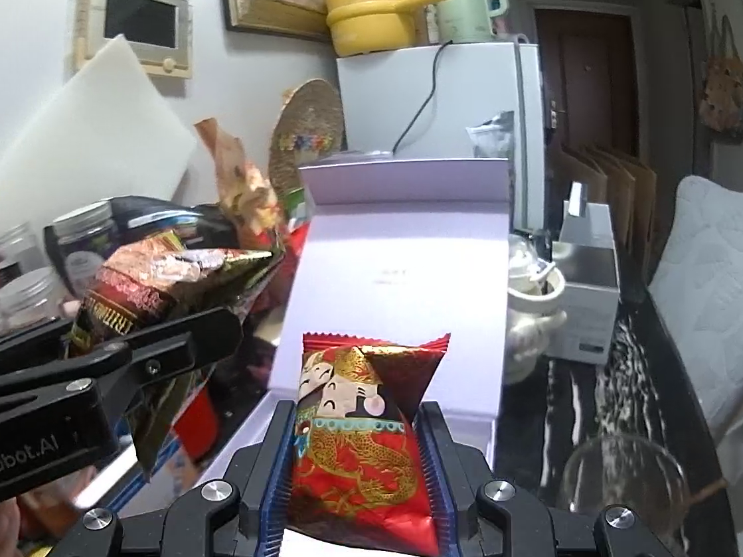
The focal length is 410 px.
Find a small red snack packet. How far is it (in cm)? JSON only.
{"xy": [357, 463], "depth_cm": 8.8}
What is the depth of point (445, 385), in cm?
34.8
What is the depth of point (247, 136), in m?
0.780
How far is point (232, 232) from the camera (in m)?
0.422
